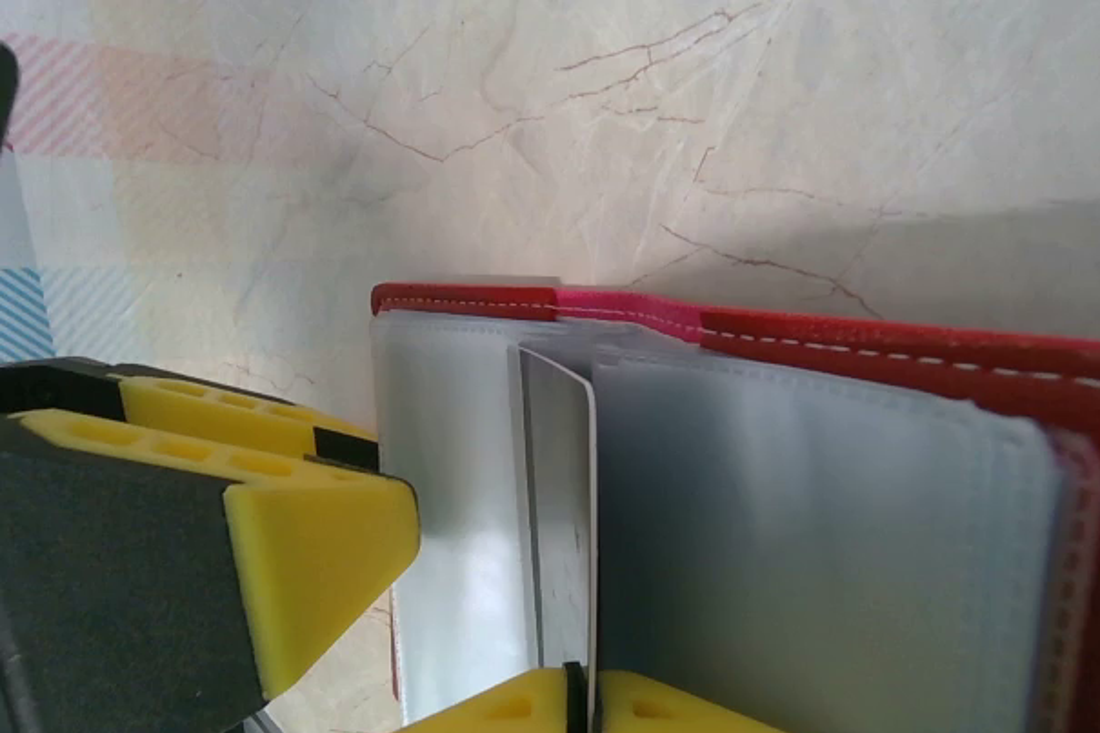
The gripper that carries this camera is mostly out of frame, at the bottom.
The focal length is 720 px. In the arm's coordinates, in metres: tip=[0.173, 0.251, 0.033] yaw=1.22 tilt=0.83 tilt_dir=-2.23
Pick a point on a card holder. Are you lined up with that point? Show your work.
Card holder: at (873, 344)
Where the gripper would land, going straight down: (680, 653)
Error right in the image ≈ 0.023 m
Error up in the image ≈ 0.047 m
Image right, in the arm's axes = (cos(yaw), sin(yaw)) = (cos(1.22), sin(1.22)) = (0.344, 0.939)
Image up, in the arm's axes = (-sin(yaw), cos(yaw)) = (-0.939, 0.344)
Move = error right · image right + error up · image up = 0.023 · (0.344, 0.939) + 0.047 · (-0.939, 0.344) = (-0.036, 0.038) m
New position = tip + move = (0.173, 0.251) + (-0.036, 0.038) = (0.137, 0.289) m
Distance to move = √((-0.036)² + 0.038²) = 0.052 m
Lined up (within 0.02 m)? 0.052 ≥ 0.02, so no
